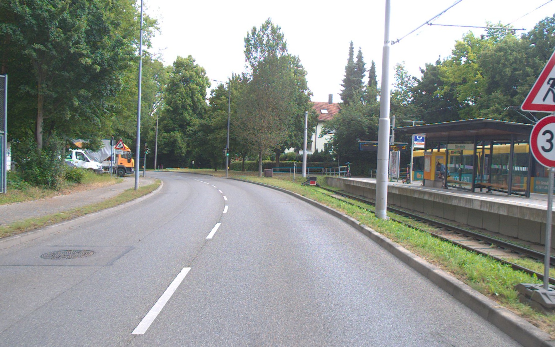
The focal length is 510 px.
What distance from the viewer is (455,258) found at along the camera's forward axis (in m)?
7.52

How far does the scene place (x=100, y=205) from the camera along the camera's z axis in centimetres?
1643

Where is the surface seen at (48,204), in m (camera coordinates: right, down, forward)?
(-7.32, 0.96, 16.24)

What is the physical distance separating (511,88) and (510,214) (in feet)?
105

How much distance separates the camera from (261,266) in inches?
309

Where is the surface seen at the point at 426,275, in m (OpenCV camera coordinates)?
(2.15, 1.41, 7.29)

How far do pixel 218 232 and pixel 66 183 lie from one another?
12196 mm

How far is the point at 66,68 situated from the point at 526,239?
18.0m

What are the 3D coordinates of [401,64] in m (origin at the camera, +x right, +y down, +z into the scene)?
(15.50, -12.97, 62.82)

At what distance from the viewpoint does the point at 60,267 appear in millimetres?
7594

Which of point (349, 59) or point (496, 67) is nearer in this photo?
point (496, 67)

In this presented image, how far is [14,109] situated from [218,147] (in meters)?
44.0

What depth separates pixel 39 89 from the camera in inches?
818

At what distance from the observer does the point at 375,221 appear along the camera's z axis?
12.9 m

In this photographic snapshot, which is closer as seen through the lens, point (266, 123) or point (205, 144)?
point (266, 123)

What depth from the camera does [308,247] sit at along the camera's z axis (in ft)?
31.8

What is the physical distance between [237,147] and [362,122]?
1486cm

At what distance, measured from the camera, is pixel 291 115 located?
48.8m

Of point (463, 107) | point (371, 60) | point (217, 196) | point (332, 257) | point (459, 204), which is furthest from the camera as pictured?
point (371, 60)

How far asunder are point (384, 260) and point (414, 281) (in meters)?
1.52

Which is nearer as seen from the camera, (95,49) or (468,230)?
(468,230)

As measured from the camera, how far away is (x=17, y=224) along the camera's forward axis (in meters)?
11.0

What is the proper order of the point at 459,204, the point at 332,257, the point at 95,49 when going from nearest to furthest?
1. the point at 332,257
2. the point at 459,204
3. the point at 95,49
